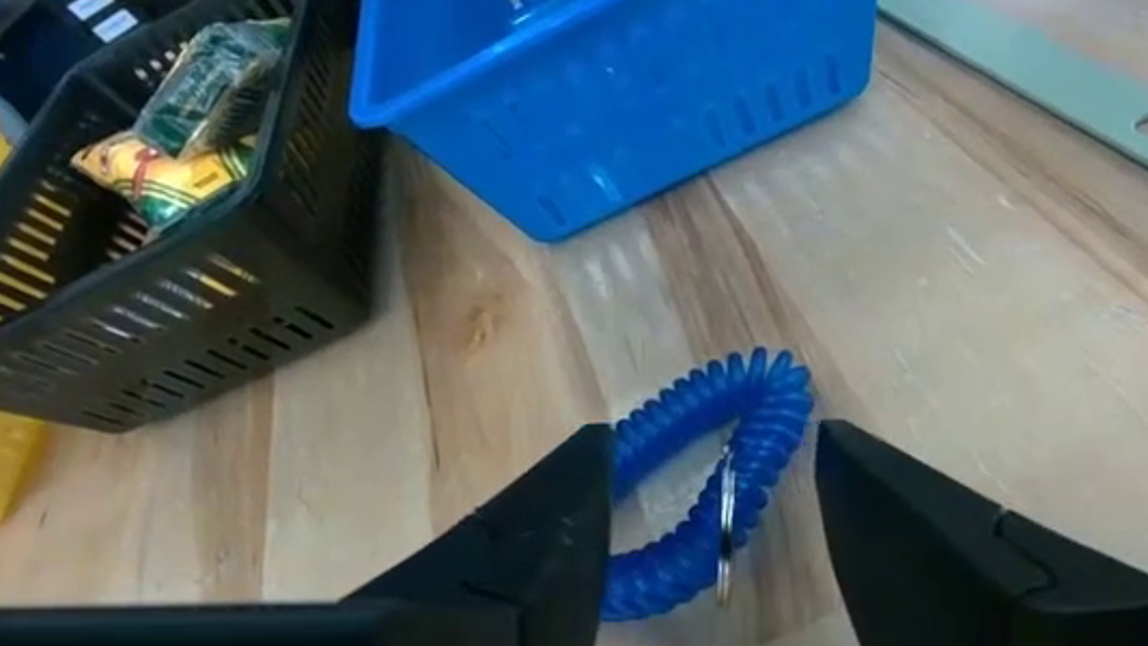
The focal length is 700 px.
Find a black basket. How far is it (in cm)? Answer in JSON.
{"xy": [128, 328], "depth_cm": 16.1}
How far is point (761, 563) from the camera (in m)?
0.115
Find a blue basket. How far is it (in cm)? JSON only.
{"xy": [576, 76], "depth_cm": 13.6}
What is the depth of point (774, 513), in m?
0.119
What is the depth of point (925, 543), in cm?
7.4
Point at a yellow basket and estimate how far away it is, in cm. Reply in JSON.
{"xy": [11, 433], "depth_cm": 20.7}
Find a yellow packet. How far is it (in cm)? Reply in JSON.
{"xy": [164, 184], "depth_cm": 17.4}
